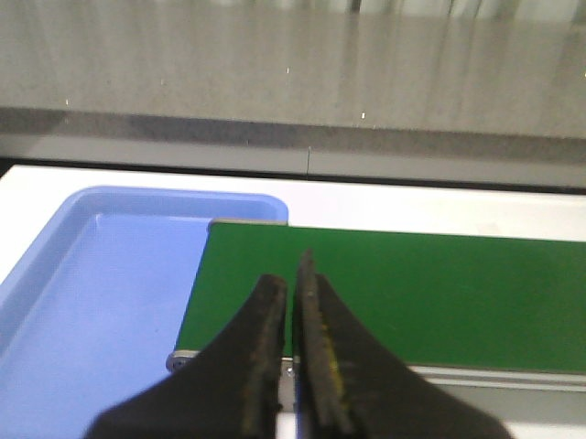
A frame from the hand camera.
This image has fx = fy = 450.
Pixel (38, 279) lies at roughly 0.45 meters from the camera.
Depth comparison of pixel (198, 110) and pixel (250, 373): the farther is pixel (198, 110).
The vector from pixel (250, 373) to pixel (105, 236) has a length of 0.50 meters.
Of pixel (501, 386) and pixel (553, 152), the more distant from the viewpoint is pixel (553, 152).
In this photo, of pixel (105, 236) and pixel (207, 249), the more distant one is pixel (105, 236).
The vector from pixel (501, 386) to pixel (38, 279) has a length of 0.43 meters.
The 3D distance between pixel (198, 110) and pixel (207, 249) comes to 0.25 meters.
